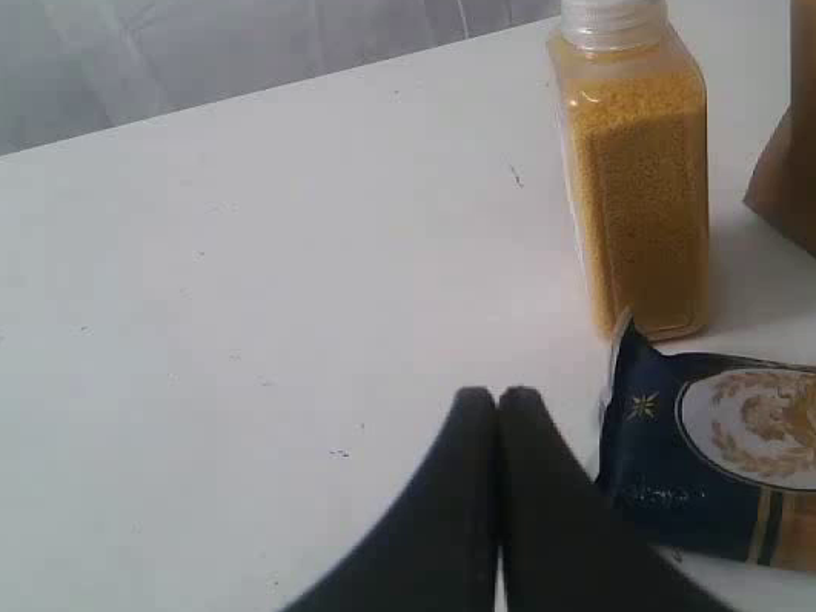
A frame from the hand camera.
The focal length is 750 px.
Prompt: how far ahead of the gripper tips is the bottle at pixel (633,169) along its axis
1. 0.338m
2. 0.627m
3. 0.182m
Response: 3

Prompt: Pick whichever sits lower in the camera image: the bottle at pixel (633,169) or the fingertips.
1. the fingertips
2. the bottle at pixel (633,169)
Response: 1

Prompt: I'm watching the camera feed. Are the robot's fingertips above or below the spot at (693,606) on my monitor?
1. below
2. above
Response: 2

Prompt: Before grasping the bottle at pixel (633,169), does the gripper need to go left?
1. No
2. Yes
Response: 1

